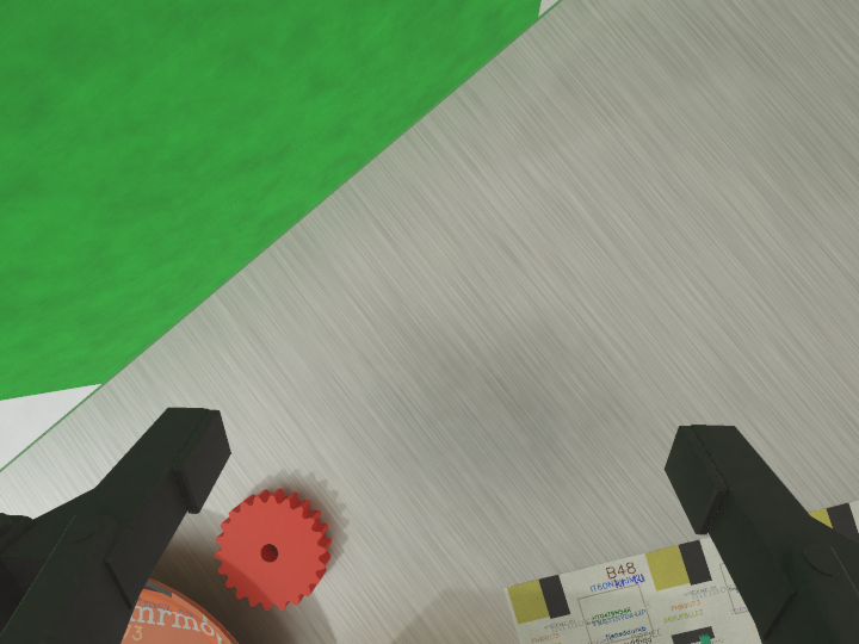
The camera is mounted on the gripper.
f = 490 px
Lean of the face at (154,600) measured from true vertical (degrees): 64
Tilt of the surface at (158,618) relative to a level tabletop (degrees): 0
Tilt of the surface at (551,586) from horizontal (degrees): 0
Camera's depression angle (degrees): 84
